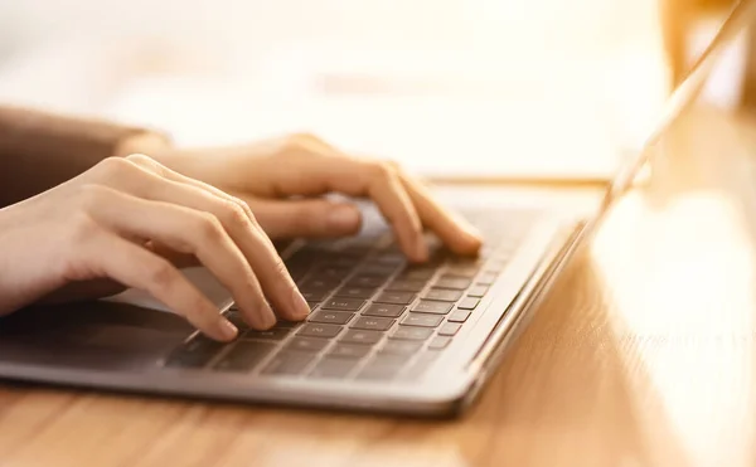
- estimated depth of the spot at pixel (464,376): 0.707 m
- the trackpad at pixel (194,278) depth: 0.864 m
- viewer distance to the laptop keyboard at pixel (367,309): 0.809 m
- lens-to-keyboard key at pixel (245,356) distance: 0.740 m
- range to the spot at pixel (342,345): 0.751 m
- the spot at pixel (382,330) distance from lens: 0.772 m
